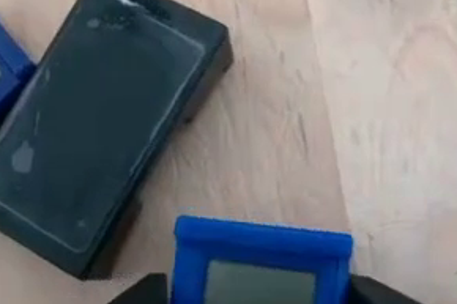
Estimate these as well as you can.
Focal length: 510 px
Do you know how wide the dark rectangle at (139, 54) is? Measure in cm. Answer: 3.0 centimeters
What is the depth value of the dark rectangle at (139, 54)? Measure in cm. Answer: 10.0 centimeters
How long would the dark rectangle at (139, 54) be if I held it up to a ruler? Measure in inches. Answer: 2.2 inches
